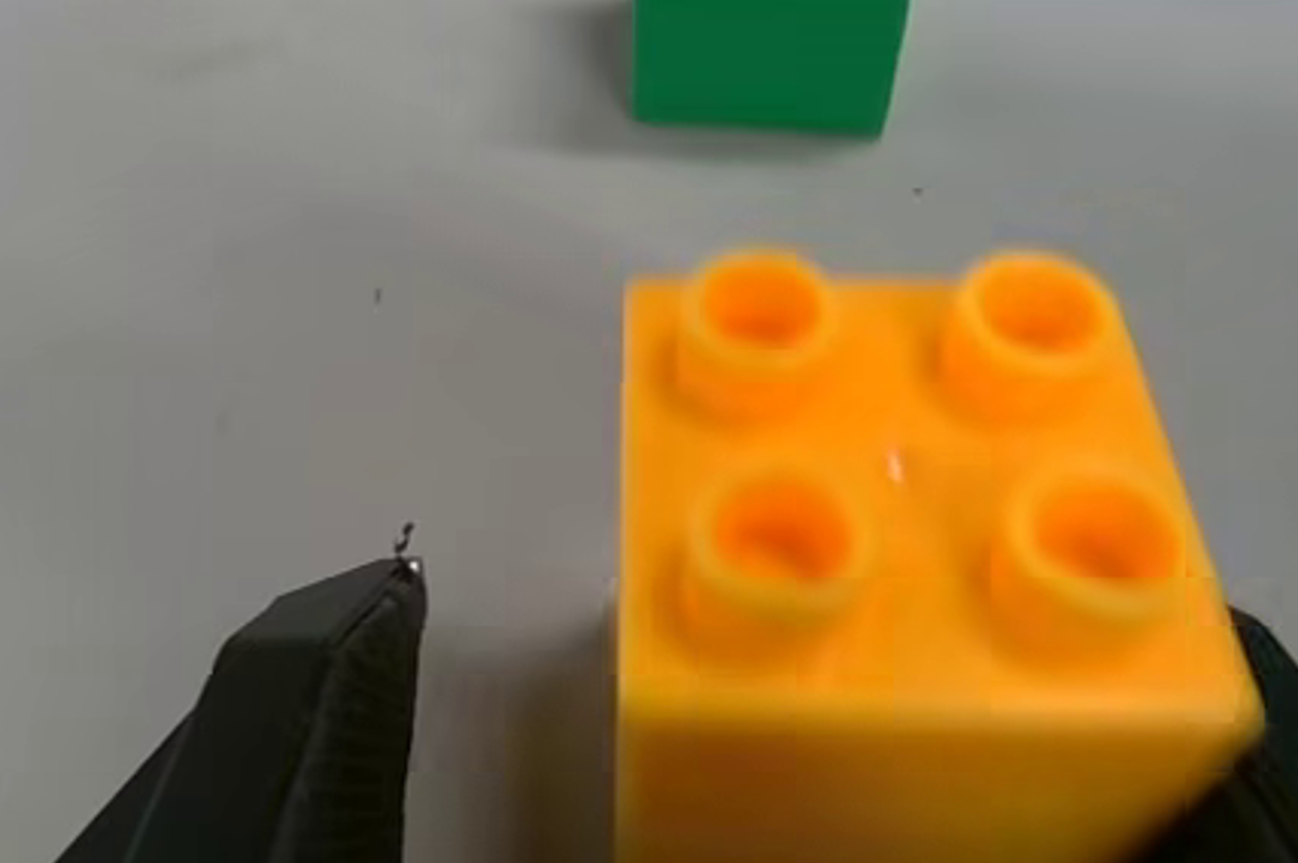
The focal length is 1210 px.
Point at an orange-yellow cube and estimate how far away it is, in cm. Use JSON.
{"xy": [928, 663], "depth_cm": 6.3}
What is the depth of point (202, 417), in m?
0.12
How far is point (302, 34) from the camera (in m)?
0.17
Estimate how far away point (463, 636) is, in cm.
10.4
